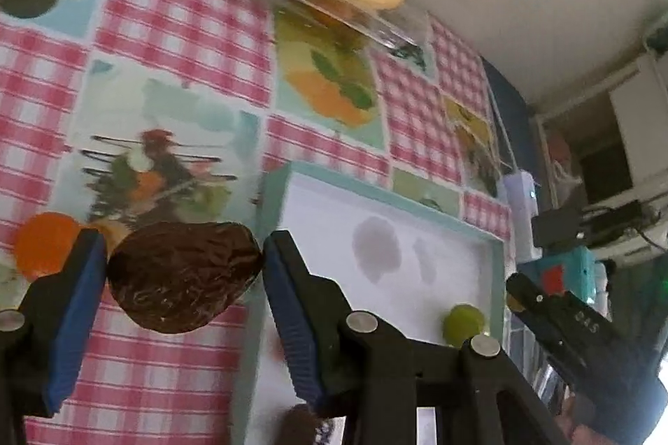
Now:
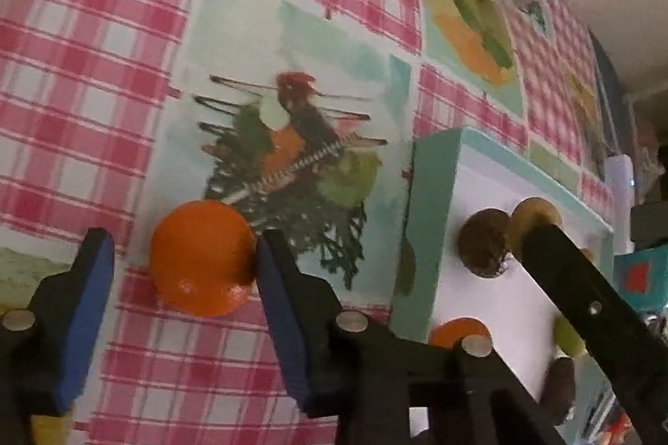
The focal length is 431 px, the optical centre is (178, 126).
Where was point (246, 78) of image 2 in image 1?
[119, 136]
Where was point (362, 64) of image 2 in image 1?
[214, 120]
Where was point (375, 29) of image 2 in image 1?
[227, 92]
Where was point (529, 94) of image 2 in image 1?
[392, 129]
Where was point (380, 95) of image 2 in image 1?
[230, 142]
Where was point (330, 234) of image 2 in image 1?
hidden
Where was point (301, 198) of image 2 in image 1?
[161, 219]
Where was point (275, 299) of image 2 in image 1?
on the gripper
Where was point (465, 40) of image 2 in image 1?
[319, 91]
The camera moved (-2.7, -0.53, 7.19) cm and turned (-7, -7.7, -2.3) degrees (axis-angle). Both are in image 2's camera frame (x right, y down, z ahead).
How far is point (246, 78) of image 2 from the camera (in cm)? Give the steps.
Same point in image 1: (119, 136)
Lens distortion: small
Corrected for the turn = (119, 136) rotated by (7, 7.7, 2.3) degrees = (178, 82)
Parallax in x = 178 - 246 = -68 px
Pixels from centre = 178 - 178 = 0 px
Depth = (focal length * move right - pixels from centre * move ahead) / parallax = (431 * (-2.7) - 0 * 7.19) / (-68) = (-1163.7 - 0) / (-68) = -1163.7 / (-68) = 17.1 cm
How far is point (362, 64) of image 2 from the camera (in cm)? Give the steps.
Same point in image 1: (214, 120)
Lens distortion: too large to triangulate
Depth by eye: about 18.3 cm
